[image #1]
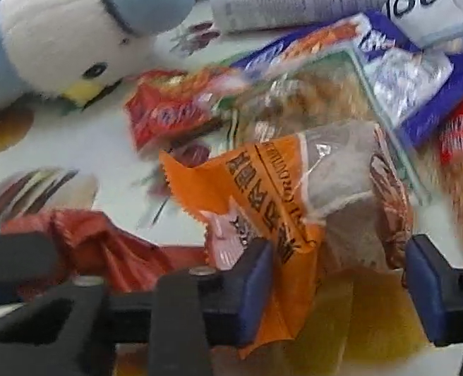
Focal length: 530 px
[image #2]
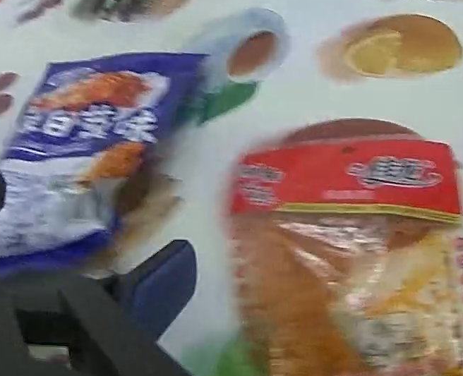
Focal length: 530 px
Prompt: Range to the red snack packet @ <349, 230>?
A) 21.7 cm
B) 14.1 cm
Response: A

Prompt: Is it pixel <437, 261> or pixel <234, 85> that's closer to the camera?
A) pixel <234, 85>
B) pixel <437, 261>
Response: B

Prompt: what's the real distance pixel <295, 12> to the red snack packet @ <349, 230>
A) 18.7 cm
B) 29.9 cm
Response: A

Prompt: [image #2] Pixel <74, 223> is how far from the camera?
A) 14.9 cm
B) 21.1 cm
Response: B

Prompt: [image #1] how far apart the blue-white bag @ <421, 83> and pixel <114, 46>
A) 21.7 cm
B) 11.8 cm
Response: A

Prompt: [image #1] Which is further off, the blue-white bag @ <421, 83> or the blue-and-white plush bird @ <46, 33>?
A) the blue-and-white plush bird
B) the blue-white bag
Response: A

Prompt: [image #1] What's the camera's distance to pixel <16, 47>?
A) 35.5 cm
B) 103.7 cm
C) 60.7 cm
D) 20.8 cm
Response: A

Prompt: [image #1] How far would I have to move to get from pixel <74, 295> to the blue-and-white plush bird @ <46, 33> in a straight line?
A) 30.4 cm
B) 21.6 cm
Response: A

